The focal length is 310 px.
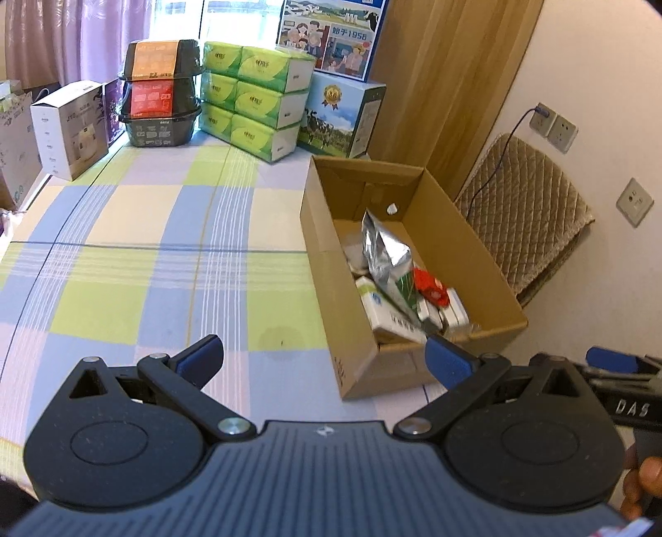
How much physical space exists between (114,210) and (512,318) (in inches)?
25.75

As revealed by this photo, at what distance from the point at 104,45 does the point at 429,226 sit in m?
1.694

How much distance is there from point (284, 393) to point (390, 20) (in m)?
0.824

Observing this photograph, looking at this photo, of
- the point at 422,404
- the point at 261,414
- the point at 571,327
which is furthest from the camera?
the point at 571,327

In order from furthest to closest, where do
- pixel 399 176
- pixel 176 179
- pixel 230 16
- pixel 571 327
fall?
1. pixel 230 16
2. pixel 571 327
3. pixel 176 179
4. pixel 399 176

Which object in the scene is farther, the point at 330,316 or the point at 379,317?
the point at 330,316

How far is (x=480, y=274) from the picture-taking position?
39.3cm

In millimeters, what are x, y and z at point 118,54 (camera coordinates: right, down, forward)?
(-1028, -1038, 1008)

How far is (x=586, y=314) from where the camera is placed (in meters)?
0.574

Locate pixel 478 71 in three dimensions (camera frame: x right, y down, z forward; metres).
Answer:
(0.458, -0.573, 0.709)

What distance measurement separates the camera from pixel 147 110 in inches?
21.10

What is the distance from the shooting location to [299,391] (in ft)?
1.104

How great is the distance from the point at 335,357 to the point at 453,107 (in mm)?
829

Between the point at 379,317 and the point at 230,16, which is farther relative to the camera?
the point at 230,16

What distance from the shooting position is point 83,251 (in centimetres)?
38.9

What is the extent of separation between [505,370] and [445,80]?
0.907 metres

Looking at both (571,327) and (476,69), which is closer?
(571,327)

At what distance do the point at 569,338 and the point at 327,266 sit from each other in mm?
728

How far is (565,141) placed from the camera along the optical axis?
23.79 inches

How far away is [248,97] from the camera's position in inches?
22.75

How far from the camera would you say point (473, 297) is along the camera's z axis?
1.331 ft

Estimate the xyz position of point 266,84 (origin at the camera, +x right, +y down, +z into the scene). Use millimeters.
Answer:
(-118, -358, 539)

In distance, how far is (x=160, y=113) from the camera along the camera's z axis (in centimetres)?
55.1
